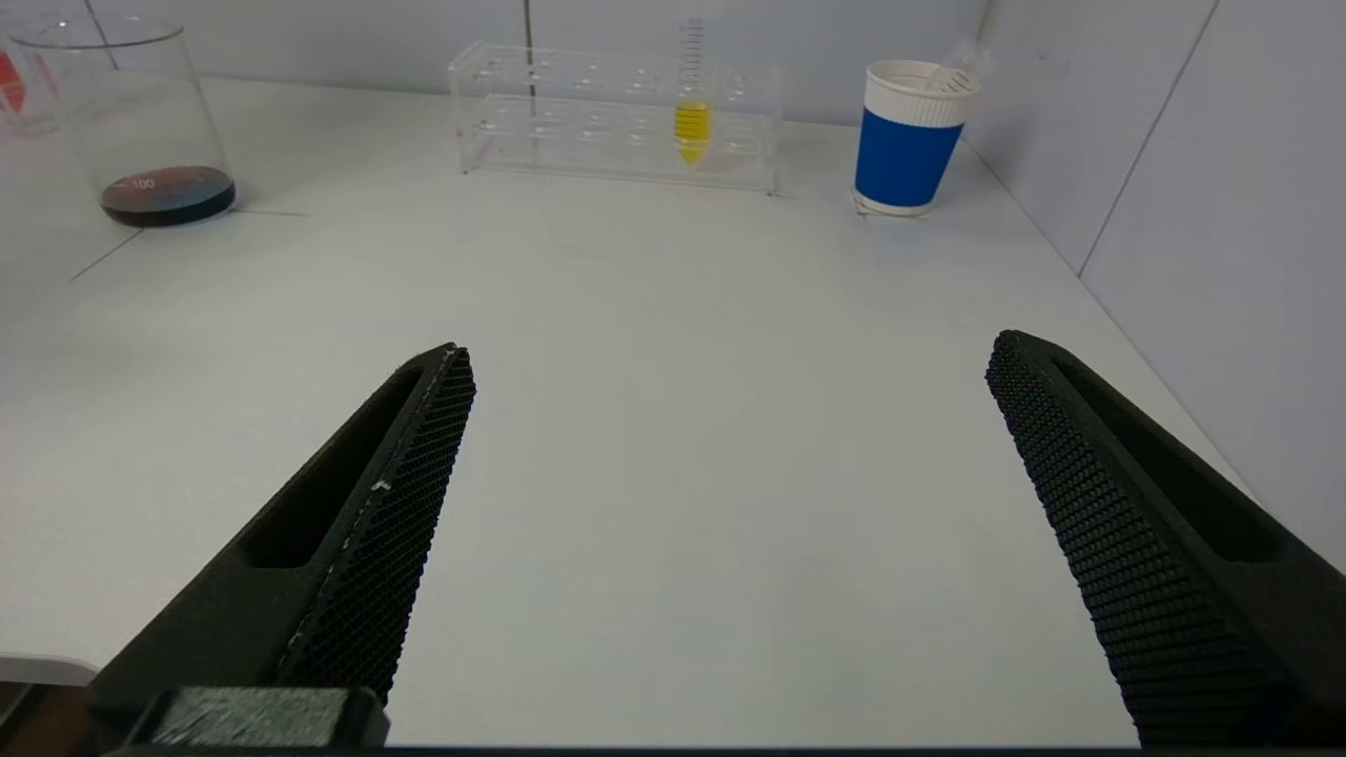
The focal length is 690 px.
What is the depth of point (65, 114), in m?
0.379
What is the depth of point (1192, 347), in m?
0.344
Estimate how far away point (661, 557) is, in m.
0.254
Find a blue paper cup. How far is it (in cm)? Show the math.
Position in the image: (913, 122)
Opposite edges: (907, 215), (926, 62)
Size in the image = √((926 - 907)² + (215 - 62)²) = 154 px
Real size ≈ 11.0 cm
Distance from the camera = focal length × real size / size in the image = 690 × 11.0 / 154 = 49.3 cm
